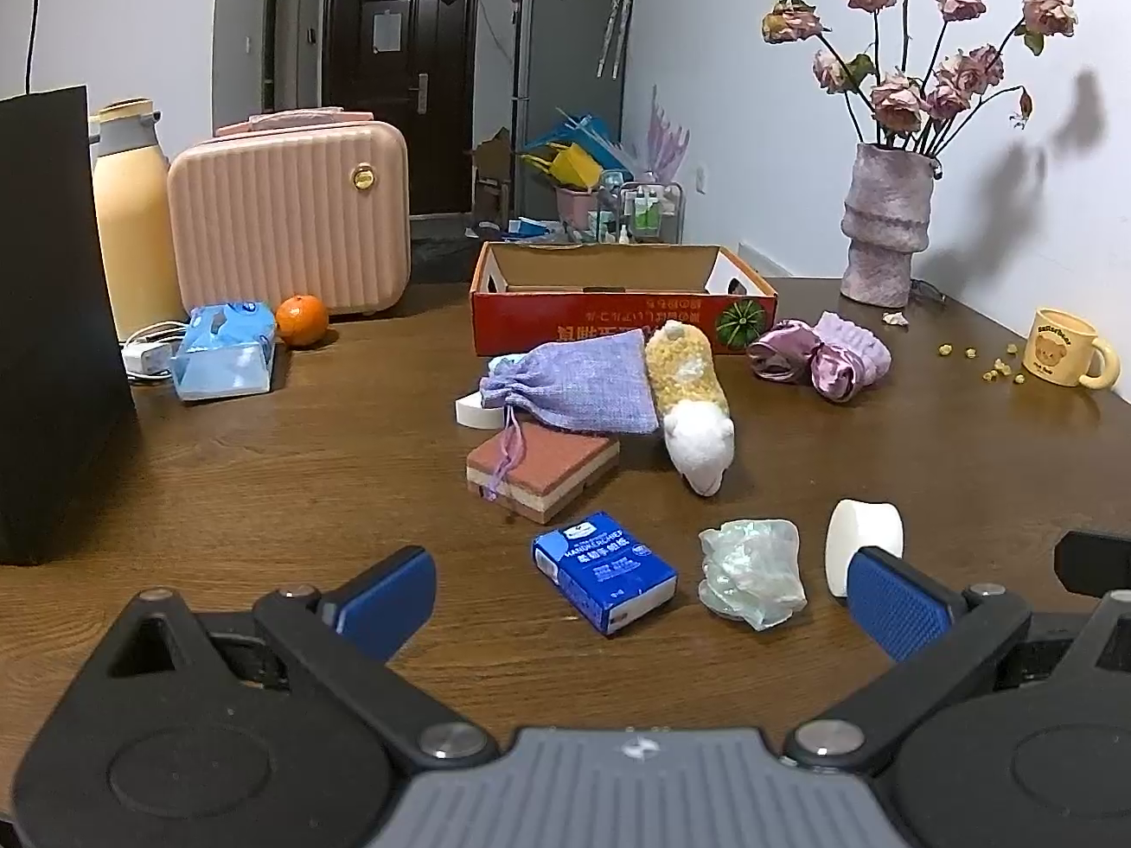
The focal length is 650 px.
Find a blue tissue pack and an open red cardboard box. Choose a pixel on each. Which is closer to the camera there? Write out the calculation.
Blue tissue pack: pixel (603, 573), depth ≈ 35.5 cm
Open red cardboard box: pixel (622, 313), depth ≈ 67.5 cm
Compare the depths: 35.5 < 67.5
Closer to the camera: blue tissue pack
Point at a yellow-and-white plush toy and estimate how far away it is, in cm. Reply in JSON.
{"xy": [689, 392], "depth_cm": 49.7}
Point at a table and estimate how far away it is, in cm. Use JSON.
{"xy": [214, 472], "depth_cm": 44.2}
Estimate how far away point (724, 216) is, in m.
2.04
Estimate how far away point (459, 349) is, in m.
0.69
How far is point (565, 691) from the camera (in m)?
0.31
